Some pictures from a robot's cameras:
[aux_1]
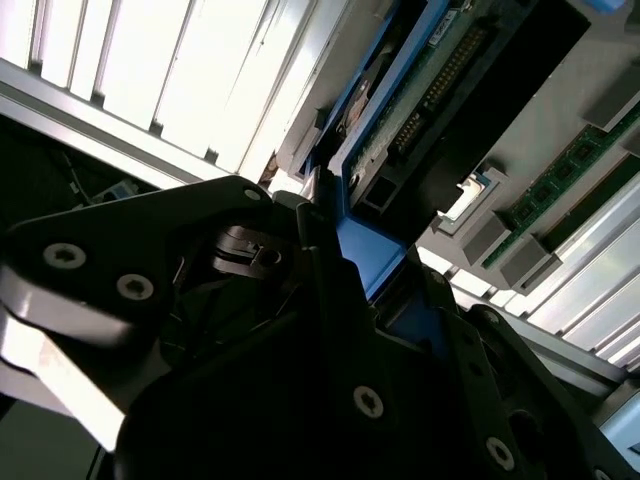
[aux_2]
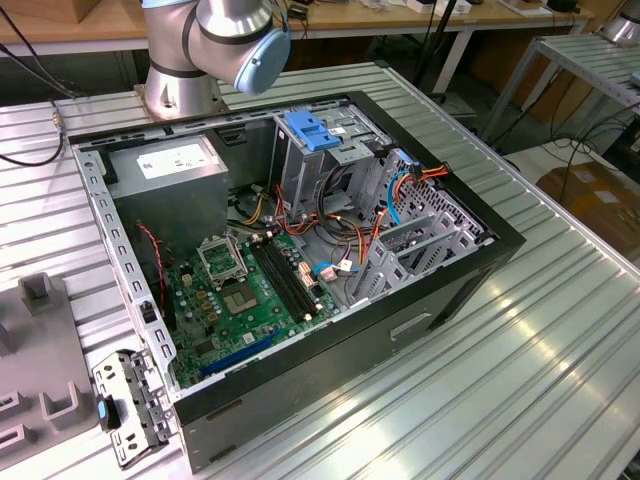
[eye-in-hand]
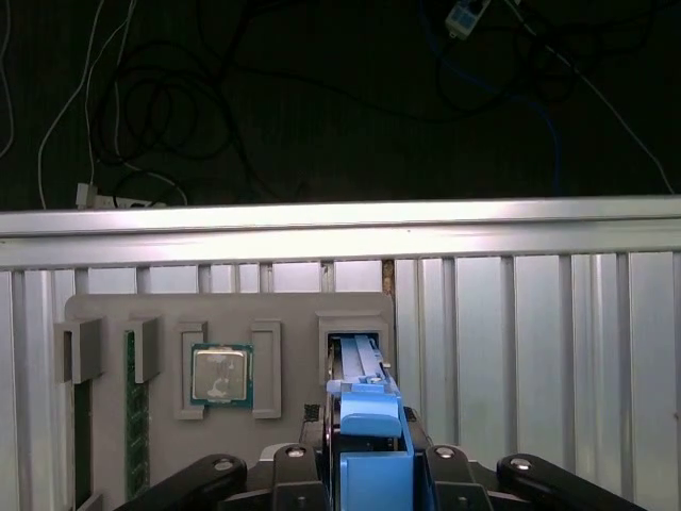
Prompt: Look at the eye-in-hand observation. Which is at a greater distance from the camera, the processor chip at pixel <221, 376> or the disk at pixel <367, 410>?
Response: processor chip

